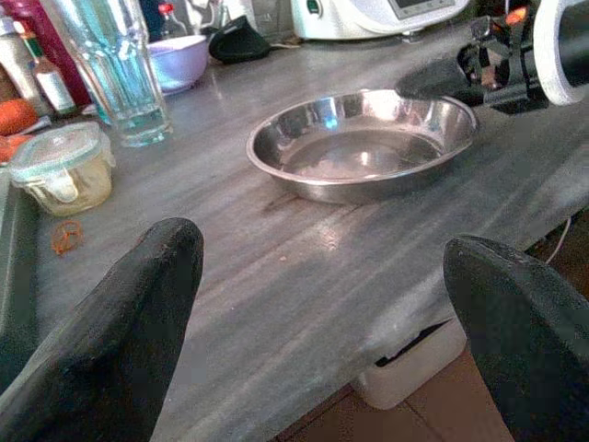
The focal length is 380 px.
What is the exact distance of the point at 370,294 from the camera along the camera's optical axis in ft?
0.540

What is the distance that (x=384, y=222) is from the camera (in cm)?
20.4

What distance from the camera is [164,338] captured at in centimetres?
7.4

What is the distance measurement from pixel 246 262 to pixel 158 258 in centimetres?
12.1

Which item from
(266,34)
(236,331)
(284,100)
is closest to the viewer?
(236,331)

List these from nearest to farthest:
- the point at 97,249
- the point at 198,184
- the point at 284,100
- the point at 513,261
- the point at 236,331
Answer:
the point at 513,261, the point at 236,331, the point at 97,249, the point at 198,184, the point at 284,100

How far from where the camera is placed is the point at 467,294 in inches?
3.51

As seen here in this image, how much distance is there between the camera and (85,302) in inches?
2.51

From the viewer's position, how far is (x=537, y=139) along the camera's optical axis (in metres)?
0.238

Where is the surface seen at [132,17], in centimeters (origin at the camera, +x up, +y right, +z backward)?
(19.1, -15.8, -34.8)

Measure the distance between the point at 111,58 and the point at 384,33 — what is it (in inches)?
15.38

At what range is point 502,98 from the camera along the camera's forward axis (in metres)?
0.229

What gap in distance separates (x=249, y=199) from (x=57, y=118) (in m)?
0.431

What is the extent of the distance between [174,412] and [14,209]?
198 millimetres

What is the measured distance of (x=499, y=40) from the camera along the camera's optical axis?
0.209m

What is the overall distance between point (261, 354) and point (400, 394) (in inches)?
30.05

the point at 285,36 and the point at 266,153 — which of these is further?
the point at 285,36

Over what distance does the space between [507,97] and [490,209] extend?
0.260ft

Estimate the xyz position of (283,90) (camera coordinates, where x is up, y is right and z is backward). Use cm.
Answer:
(15.5, -1.8, -44.6)

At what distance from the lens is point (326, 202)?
22.7cm

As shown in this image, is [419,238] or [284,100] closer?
[419,238]

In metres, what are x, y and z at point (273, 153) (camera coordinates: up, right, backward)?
(0.052, -0.020, -0.290)

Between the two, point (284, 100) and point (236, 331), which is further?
point (284, 100)
